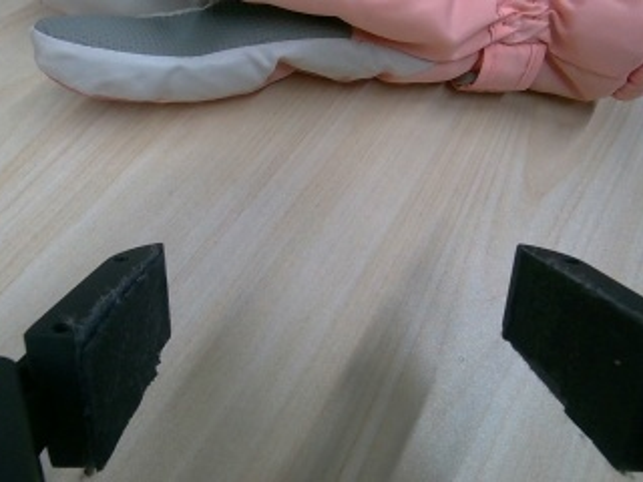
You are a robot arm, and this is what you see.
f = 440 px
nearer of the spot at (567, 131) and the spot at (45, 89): the spot at (45, 89)
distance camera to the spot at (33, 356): 5.8 centimeters
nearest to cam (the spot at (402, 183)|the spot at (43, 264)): the spot at (43, 264)
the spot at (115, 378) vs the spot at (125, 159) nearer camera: the spot at (115, 378)
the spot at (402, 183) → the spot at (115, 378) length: 10.8 centimeters
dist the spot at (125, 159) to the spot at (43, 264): 4.1 centimeters
